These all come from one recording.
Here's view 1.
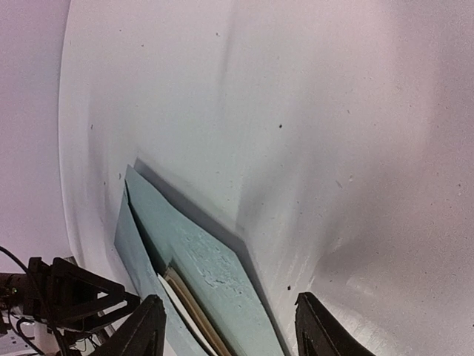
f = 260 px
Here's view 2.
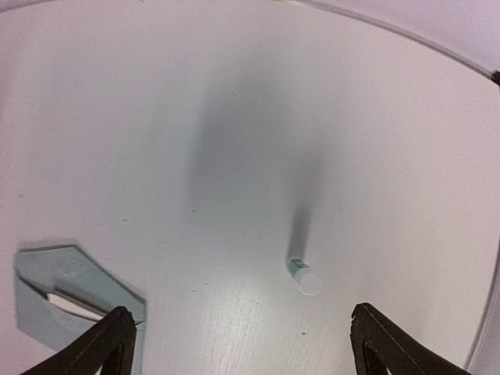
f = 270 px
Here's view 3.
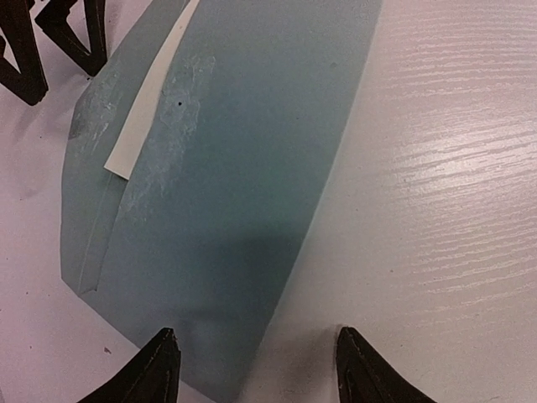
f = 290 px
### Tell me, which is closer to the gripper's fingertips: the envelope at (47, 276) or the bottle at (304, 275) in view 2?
the bottle

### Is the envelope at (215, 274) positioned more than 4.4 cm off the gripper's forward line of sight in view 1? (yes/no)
no

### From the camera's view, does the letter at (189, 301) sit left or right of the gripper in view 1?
left

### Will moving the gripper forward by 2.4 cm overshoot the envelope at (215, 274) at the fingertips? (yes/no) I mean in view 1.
no

